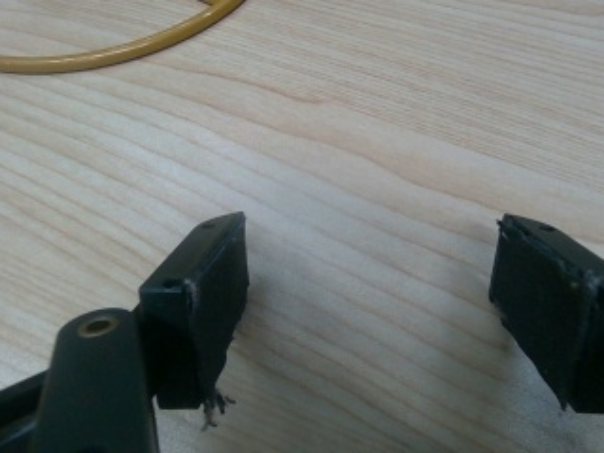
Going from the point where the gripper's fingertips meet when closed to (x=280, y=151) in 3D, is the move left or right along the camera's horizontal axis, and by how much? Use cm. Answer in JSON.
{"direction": "left", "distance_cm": 2.3}

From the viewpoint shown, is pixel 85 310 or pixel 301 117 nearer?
pixel 85 310

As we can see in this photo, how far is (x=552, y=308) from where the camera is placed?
68 millimetres

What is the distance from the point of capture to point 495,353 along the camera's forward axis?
3.85 inches

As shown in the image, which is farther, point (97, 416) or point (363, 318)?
point (363, 318)

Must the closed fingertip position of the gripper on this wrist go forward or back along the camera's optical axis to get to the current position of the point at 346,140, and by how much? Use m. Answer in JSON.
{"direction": "forward", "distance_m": 0.019}

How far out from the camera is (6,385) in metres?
0.101

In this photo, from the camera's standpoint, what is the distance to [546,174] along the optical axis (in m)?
0.120

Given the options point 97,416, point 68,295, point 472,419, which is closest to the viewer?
point 97,416

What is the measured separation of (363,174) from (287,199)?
0.024 metres

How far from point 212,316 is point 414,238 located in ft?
0.208

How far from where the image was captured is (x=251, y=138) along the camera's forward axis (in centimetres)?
13.3

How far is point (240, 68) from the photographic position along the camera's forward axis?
149mm

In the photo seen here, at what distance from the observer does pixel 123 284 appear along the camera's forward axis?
11.2cm

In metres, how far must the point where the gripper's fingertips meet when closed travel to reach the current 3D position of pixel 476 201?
0.039

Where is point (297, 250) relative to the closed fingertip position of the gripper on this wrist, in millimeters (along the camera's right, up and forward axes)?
(-18, 2, 3)

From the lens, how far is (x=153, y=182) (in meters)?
0.128

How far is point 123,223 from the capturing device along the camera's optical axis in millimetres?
121

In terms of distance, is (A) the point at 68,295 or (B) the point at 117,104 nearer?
(A) the point at 68,295

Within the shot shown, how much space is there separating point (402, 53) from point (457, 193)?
0.202 feet

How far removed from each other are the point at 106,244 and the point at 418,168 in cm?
9.3

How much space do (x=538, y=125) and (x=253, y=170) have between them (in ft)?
0.306

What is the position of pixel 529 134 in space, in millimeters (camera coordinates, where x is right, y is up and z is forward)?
(73, 30, 127)

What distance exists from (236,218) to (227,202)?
32 millimetres

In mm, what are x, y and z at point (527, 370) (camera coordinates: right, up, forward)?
(55, -35, 96)

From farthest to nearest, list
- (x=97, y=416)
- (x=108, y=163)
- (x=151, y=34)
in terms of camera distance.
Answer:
(x=151, y=34)
(x=108, y=163)
(x=97, y=416)

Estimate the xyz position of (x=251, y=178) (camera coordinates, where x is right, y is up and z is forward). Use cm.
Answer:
(-1.5, 1.5, 12.6)
